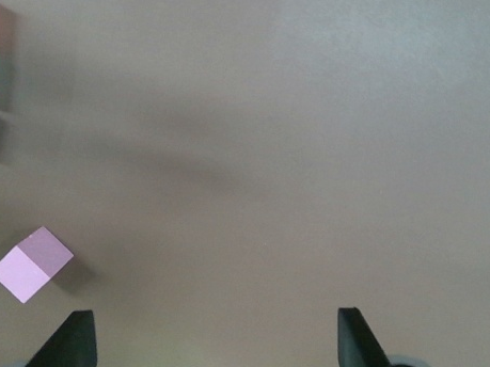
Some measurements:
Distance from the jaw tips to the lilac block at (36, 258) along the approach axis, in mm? 352 millimeters
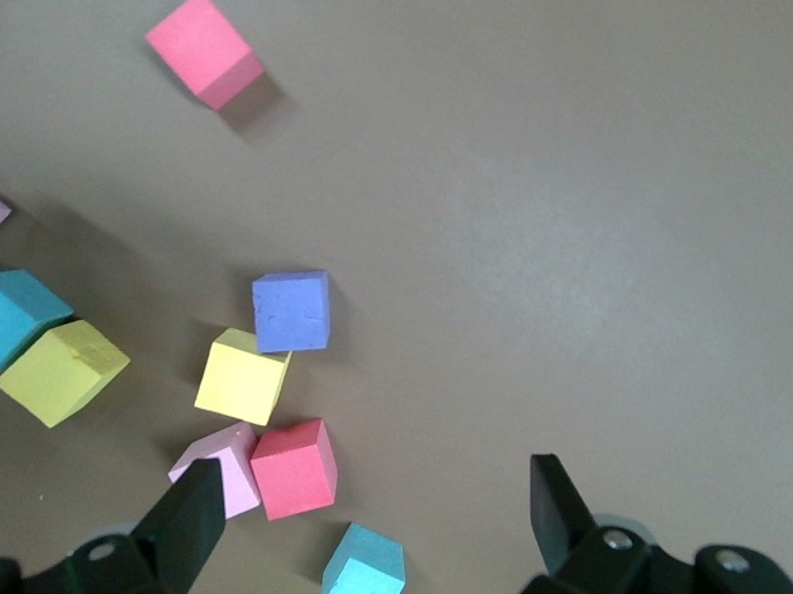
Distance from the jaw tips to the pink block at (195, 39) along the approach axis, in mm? 282 millimeters
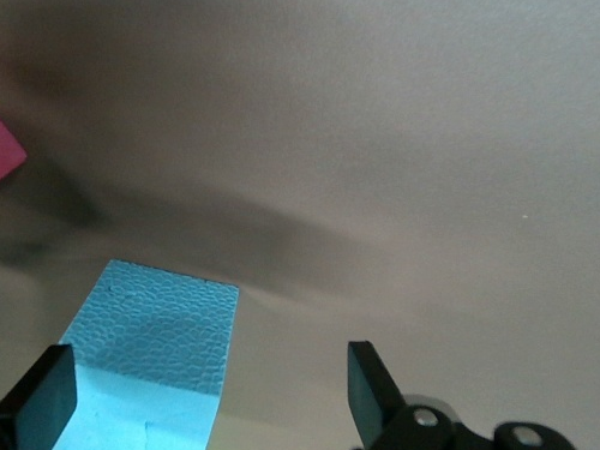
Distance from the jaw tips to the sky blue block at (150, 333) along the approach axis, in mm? 8 millimeters
